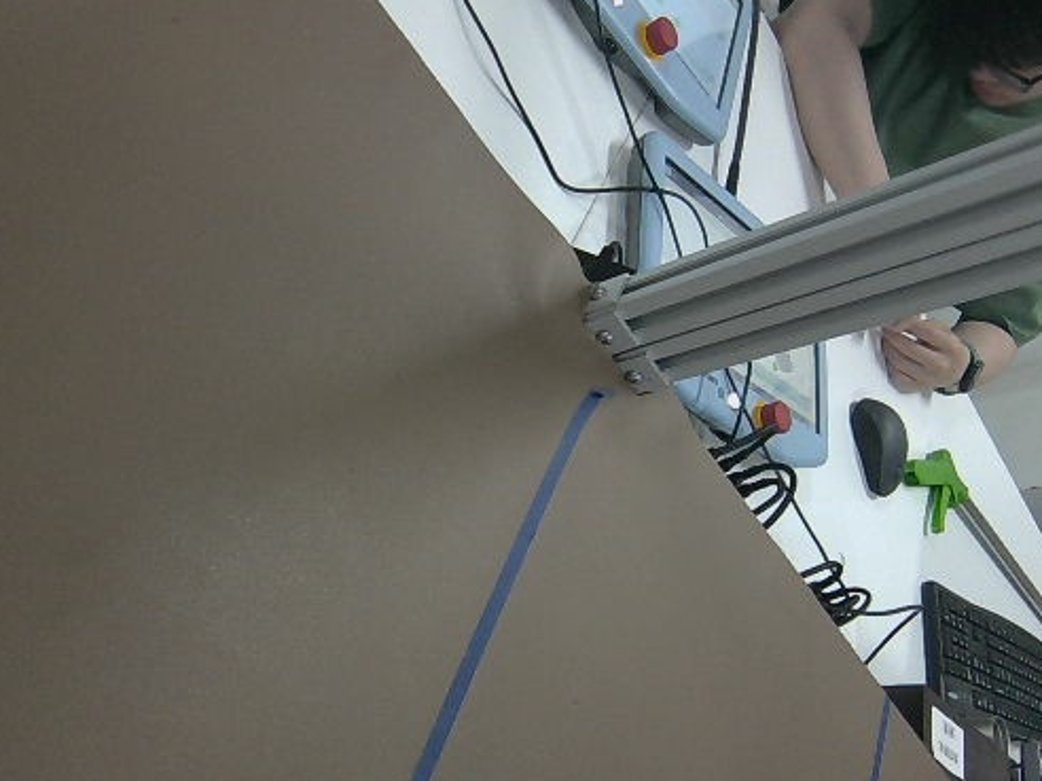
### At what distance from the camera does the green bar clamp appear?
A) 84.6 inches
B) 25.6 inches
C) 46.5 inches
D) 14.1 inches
C

